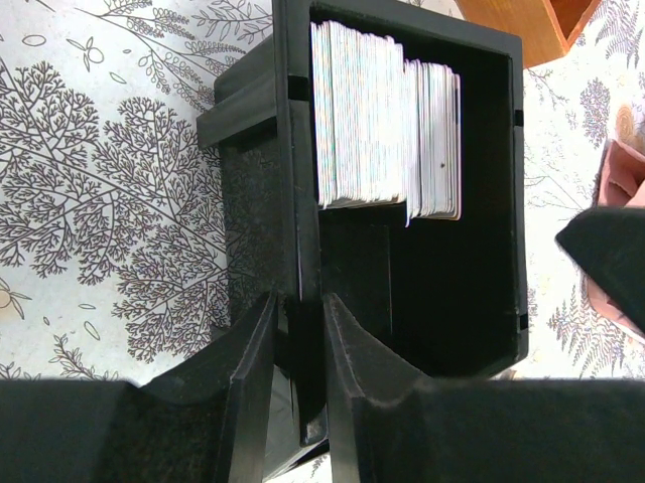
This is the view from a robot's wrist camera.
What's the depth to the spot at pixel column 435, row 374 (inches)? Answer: Looks like 8.7 inches.
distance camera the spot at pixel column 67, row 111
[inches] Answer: 6.2 inches.
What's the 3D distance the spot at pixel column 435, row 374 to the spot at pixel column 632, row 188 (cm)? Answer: Approximately 30.7 centimetres.
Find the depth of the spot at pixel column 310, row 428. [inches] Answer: Looks like 5.3 inches.
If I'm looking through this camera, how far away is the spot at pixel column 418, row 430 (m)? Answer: About 0.039 metres.
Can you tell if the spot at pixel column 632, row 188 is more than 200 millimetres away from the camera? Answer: Yes
